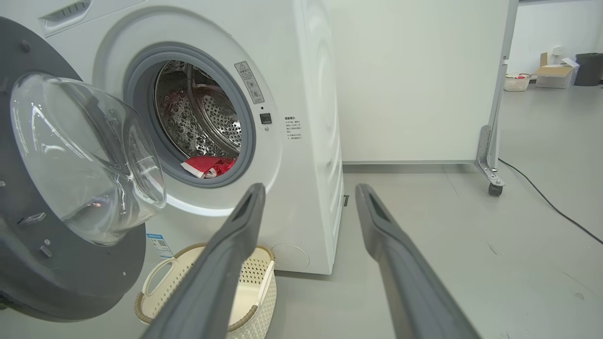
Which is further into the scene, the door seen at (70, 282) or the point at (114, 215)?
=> The point at (114, 215).
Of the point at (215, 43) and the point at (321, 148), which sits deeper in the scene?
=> The point at (321, 148).
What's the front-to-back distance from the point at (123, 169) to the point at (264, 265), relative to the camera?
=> 22.8 centimeters.
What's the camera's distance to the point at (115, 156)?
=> 33.4 centimeters.
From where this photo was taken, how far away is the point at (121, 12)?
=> 33.0 centimeters.
